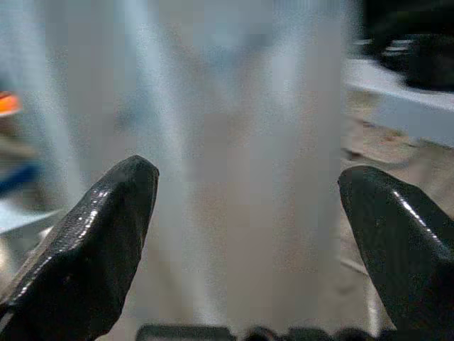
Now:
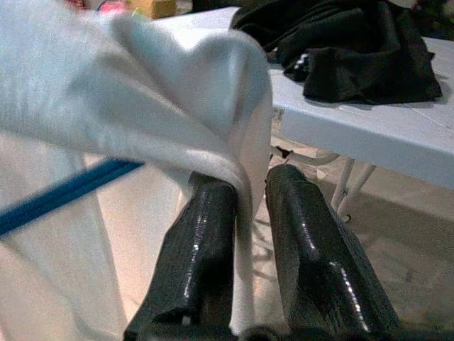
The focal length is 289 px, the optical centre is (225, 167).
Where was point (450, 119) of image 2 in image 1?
out of view
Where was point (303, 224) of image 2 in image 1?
on the gripper
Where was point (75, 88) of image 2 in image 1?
out of view
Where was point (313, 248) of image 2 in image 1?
on the gripper
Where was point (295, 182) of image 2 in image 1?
on the gripper
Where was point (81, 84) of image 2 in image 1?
out of view
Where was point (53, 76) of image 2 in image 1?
out of view
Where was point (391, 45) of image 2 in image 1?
out of view
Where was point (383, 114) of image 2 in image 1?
out of view
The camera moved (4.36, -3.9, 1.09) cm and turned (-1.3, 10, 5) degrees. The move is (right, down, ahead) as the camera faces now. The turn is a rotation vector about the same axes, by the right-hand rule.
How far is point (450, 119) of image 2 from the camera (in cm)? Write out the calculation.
Same point in image 1: out of view, so can't triangulate
Estimated depth ~ 38.1 cm
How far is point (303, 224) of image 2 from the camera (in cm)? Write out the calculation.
Same point in image 1: it moves with the camera, so can't triangulate
Estimated depth ~ 6.4 cm
